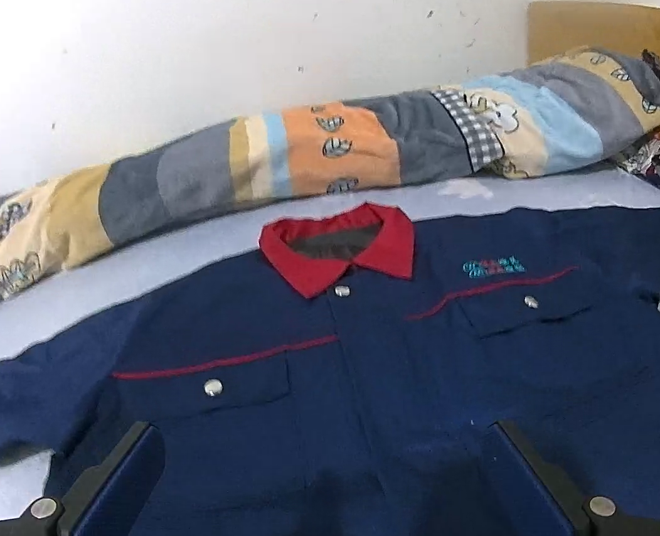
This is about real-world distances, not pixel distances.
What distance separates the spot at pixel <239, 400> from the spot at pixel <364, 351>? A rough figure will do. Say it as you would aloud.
Ninety-nine millimetres

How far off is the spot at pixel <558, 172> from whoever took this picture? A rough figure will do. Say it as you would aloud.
Five hundred ninety-seven millimetres

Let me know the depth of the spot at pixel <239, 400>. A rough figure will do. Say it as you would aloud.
Two hundred sixty-one millimetres

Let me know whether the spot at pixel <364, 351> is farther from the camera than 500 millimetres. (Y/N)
N

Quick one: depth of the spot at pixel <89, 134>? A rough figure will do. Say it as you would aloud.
Eight hundred eighty-five millimetres

